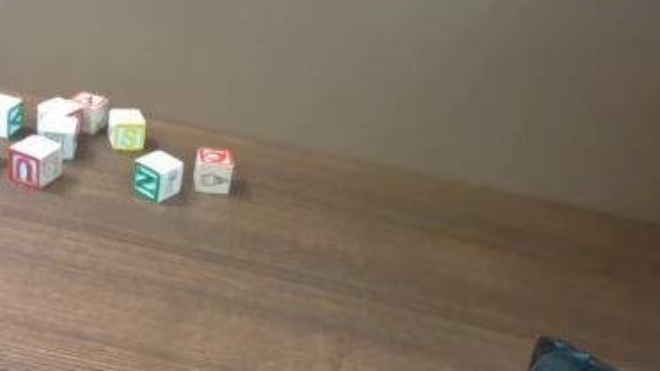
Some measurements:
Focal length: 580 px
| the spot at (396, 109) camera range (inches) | 24.4 |
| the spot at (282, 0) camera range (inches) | 22.0 |
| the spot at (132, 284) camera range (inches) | 14.5 |
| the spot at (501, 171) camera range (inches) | 26.1 |
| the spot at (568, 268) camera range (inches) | 21.5 |
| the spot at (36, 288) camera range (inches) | 13.4 |
